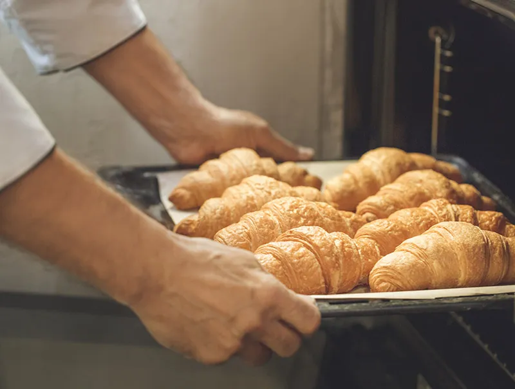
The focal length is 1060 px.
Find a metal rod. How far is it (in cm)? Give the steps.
Pixel: (436, 94)
Endpoints: (433, 154), (437, 35)
Size in pixels = √((437 - 433)² + (154 - 35)²) = 119 px
True size ≈ 12.5 cm
Distance from the camera = focal length · true size / size in pixels = 1060 · 12.5 / 119 = 111.3 cm
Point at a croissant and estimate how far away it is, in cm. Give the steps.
Pixel: (239, 204)
Endpoints: (174, 229), (313, 188)
Size in pixels = √((313 - 174)² + (229 - 188)²) = 145 px
True size ≈ 13.2 cm
Distance from the camera = focal length · true size / size in pixels = 1060 · 13.2 / 145 = 96.5 cm
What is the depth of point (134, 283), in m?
0.775
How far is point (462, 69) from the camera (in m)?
1.064
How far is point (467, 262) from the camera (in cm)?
85.0
